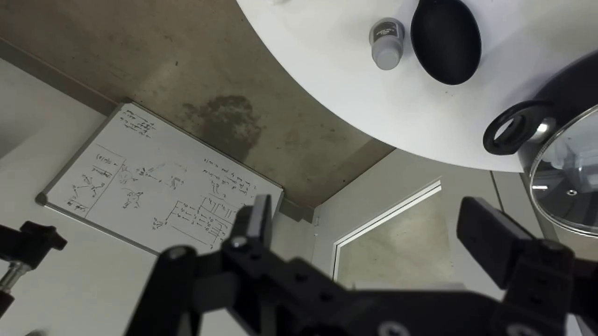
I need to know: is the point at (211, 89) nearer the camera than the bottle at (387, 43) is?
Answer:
no
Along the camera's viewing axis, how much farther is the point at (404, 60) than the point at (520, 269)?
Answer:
The point at (404, 60) is 0.38 m farther back.
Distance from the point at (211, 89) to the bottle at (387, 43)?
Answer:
That's roughly 1.30 m.
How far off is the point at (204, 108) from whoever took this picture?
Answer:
Around 1.66 m.
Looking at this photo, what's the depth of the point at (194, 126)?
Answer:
Roughly 1.75 m.
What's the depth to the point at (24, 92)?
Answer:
About 1.46 m from the camera.
